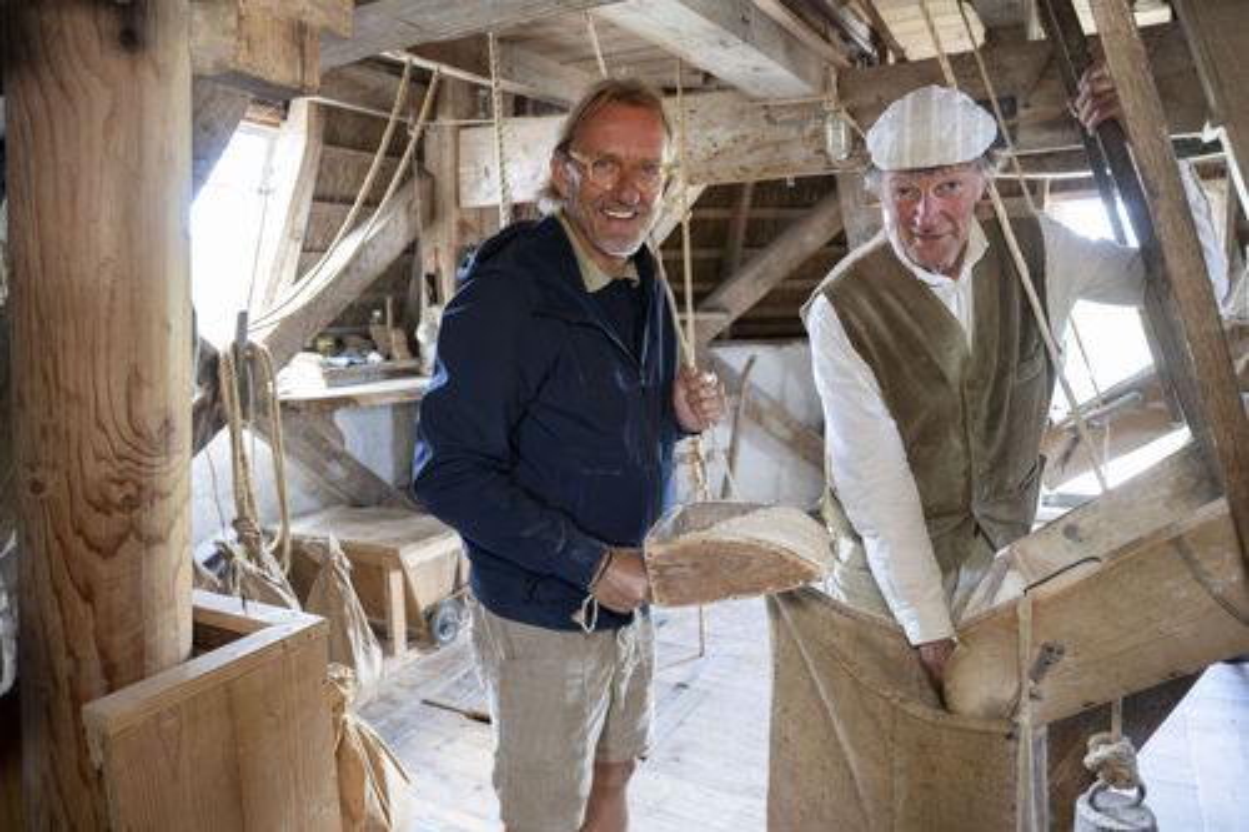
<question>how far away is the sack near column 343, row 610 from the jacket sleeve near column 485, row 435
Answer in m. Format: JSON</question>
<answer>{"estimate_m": 1.896}</answer>
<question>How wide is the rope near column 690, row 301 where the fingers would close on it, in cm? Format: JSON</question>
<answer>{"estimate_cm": 1.4}</answer>
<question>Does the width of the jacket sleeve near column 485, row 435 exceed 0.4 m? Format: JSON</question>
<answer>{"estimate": false}</answer>
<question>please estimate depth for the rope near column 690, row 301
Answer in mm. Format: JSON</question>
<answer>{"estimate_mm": 2361}</answer>
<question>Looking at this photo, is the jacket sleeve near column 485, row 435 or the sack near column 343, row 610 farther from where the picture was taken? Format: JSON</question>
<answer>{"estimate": "sack"}</answer>
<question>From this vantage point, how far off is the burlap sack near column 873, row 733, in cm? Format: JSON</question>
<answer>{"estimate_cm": 177.0}</answer>
